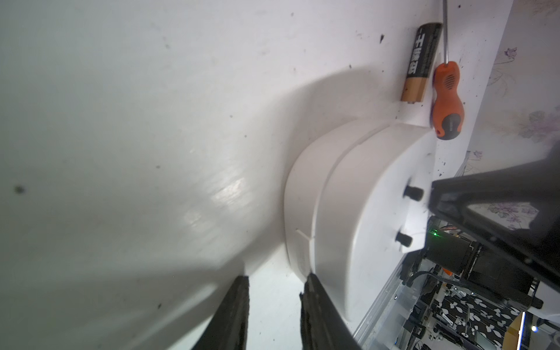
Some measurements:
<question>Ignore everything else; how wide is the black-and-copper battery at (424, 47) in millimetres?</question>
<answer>I'd say 15 mm.</answer>
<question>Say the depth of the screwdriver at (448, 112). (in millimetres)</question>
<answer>The camera is 201 mm from the screwdriver at (448, 112).</answer>
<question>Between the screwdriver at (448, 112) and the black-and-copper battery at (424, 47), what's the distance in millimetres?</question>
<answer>Best guess: 99 mm.</answer>
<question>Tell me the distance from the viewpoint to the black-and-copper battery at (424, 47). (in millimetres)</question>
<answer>Roughly 137 mm.</answer>
